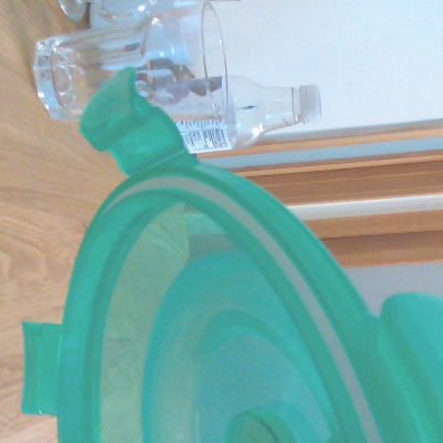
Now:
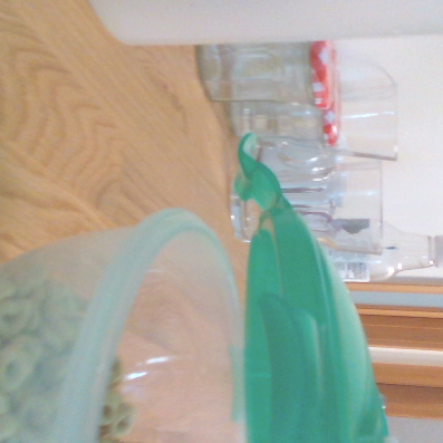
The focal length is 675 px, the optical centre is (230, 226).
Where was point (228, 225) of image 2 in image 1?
[34, 105]
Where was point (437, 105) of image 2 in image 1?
out of view
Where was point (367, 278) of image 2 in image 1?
[229, 145]
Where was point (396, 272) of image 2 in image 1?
[262, 133]
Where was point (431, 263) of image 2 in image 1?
[296, 120]
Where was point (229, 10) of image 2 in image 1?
out of view
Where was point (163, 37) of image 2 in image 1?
out of view
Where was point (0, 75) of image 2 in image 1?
out of view
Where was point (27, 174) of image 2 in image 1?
out of view
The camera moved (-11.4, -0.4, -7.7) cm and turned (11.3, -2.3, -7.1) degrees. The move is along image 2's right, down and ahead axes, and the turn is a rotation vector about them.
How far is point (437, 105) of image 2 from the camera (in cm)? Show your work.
Match in image 1: out of view, so can't triangulate
Depth ≈ 81.5 cm
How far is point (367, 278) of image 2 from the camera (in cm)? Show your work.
Match in image 1: (229, 145)
Lens distortion: small
Without the rotation = (229, 145) rotated by (-11.3, 2.3, 7.1) degrees = (258, 280)
Shift in x = 258 - 367 = -109 px
Pixels from centre = 258 - 230 = 28 px
Depth = (focal length · move right - pixels from centre · move ahead) / shift = (675 · (-11.4) - 28 · (-7.7)) / (-109) = (-7695 - (-215.6)) / (-109) = -7479.4 / (-109) = 68.6 cm
